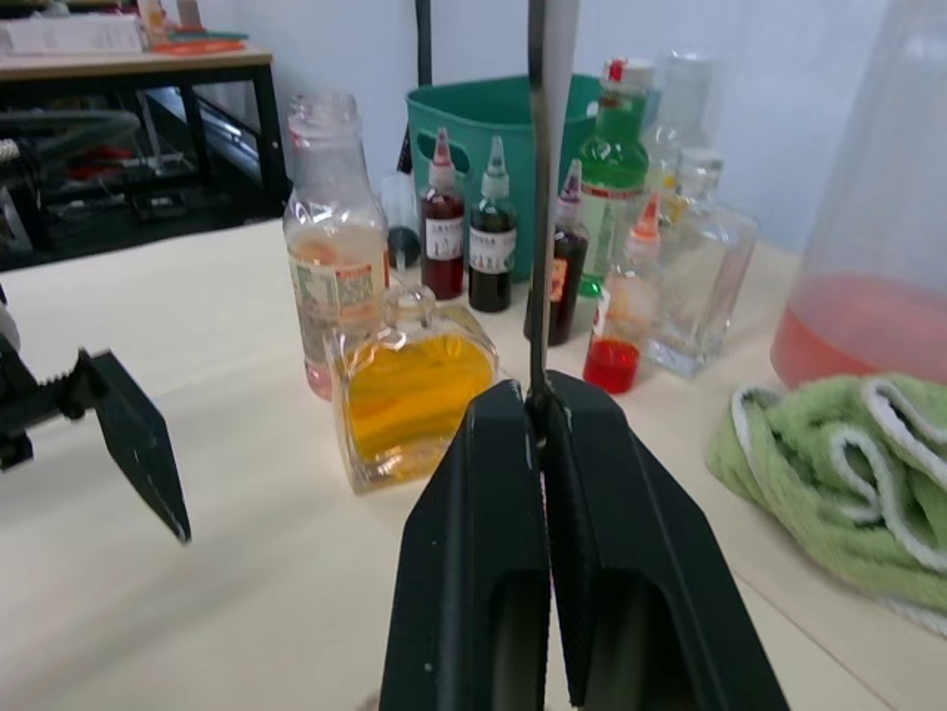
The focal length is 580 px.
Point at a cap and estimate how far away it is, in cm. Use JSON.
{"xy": [494, 185], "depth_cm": 46.5}
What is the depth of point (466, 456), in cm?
7.0
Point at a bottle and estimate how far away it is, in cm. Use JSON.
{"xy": [333, 221], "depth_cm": 34.8}
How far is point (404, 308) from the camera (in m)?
0.330
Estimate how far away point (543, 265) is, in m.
0.095
